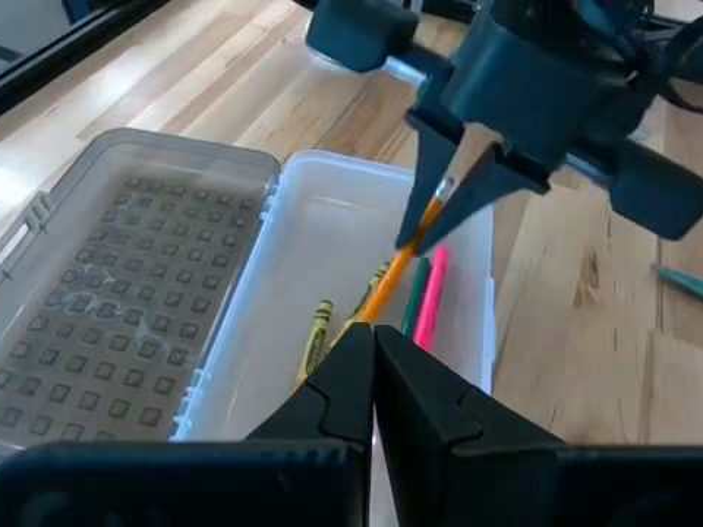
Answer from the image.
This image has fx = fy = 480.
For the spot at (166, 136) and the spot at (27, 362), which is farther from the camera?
The spot at (166, 136)
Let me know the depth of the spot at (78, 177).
Approximately 30.6 cm
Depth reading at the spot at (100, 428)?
Approximately 23.0 cm
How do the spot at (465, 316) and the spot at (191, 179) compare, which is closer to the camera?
The spot at (465, 316)
